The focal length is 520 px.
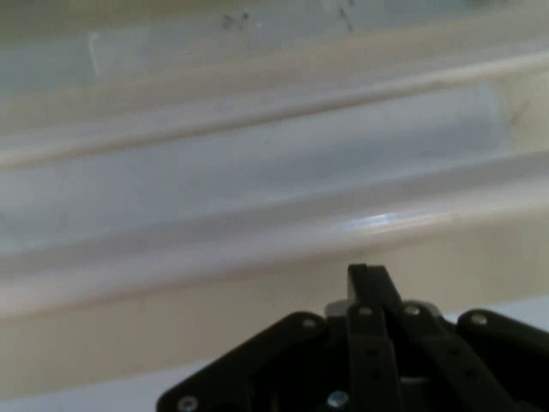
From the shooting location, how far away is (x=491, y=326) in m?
0.129

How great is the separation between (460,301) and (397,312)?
144mm

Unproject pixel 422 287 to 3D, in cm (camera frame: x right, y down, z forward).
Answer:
(7.5, 4.2, 26.6)

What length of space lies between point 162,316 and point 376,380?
18.3 cm

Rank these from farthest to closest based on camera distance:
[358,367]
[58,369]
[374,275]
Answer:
[58,369] > [374,275] > [358,367]

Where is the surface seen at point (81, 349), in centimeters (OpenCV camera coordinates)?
(-9.6, 7.1, 25.8)

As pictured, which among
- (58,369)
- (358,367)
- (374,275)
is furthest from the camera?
(58,369)

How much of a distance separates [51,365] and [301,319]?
177 millimetres

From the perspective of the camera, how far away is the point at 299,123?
0.301m

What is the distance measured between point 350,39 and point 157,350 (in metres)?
0.209

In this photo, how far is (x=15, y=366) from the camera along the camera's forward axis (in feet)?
0.841

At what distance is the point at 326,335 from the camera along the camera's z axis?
0.420ft

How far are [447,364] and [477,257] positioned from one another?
181 mm

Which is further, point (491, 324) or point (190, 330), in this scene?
point (190, 330)

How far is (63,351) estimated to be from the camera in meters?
0.258

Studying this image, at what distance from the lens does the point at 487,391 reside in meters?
0.095

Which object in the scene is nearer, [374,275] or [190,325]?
[374,275]

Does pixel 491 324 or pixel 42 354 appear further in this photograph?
pixel 42 354

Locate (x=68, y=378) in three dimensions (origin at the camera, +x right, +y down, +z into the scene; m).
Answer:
(-0.100, 0.084, 0.254)

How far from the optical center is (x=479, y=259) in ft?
0.887

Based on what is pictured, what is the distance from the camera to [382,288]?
0.492 feet

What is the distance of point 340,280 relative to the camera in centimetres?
26.6
